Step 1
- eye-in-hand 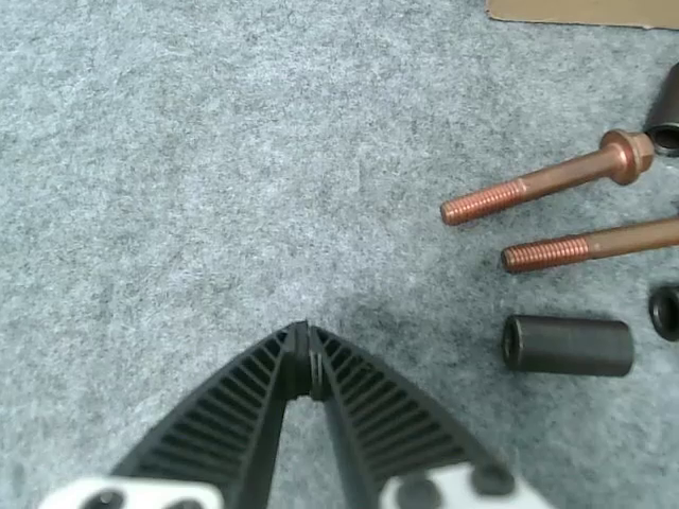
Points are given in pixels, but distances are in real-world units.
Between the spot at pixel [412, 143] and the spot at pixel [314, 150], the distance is 3.9 cm.
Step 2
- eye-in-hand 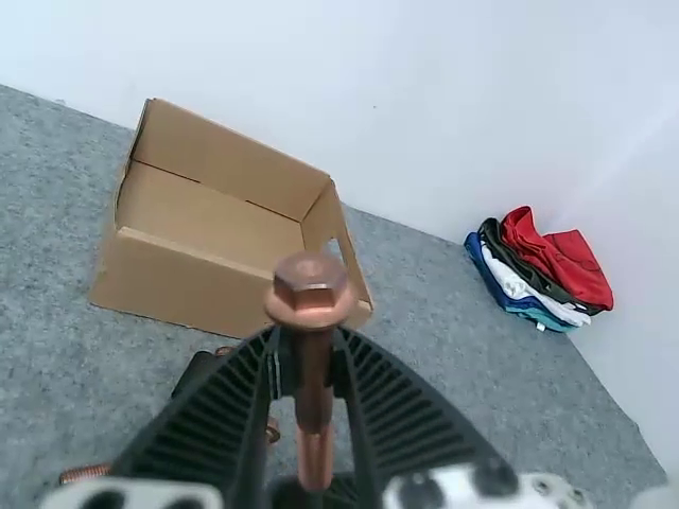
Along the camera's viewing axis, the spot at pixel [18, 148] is 37.3 cm out.
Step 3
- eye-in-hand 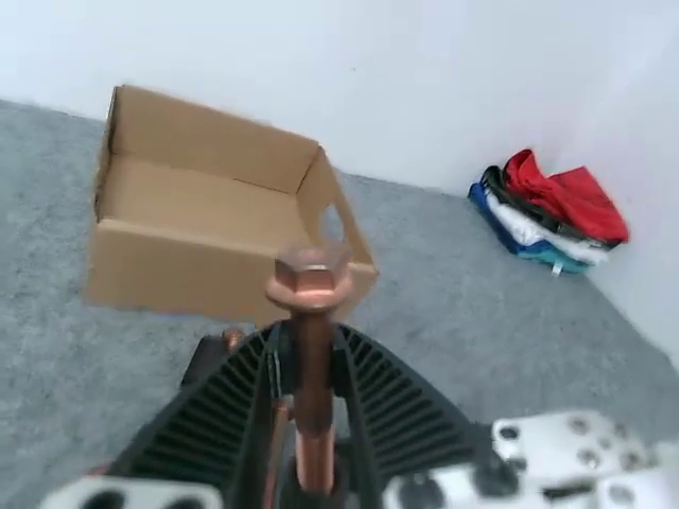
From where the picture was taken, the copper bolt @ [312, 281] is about 11.5 cm away.
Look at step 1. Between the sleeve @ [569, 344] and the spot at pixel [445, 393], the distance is 4.1 cm.
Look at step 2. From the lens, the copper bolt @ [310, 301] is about 11.1 cm away.
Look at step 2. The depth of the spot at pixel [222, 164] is 45.6 cm.
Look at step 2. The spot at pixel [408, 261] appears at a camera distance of 61.9 cm.
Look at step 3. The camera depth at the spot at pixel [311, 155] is 47.3 cm.
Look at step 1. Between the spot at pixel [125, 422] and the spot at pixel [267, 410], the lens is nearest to the spot at pixel [267, 410].
